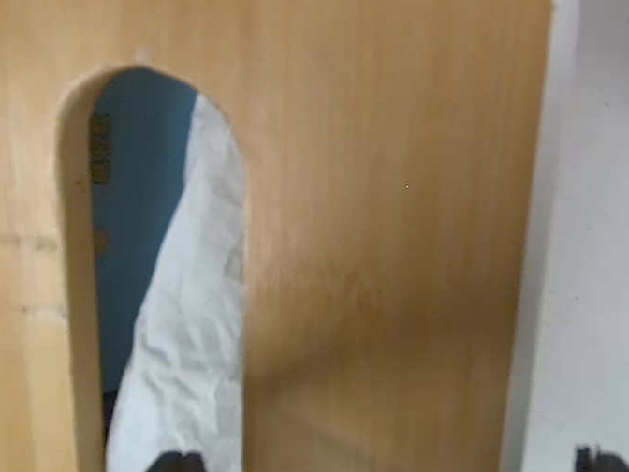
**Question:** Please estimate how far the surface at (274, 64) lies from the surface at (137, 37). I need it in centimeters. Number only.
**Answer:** 2.1

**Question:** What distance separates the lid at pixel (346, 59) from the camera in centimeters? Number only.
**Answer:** 8.1

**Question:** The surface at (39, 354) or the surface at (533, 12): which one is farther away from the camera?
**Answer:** surface at (39, 354)

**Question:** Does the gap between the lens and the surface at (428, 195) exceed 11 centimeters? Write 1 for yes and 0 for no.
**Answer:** 0

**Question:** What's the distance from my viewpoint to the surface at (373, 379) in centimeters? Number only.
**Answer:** 9.2

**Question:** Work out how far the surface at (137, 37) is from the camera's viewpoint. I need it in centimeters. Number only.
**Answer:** 8.9

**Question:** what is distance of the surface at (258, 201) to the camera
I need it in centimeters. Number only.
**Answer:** 8.9

